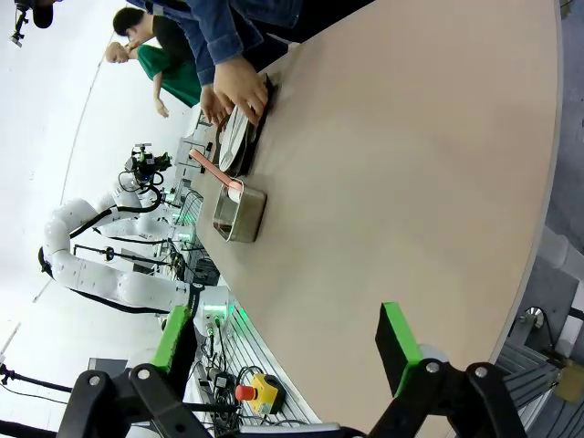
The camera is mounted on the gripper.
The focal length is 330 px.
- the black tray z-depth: 84.0 centimeters
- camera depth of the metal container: 62.5 centimeters
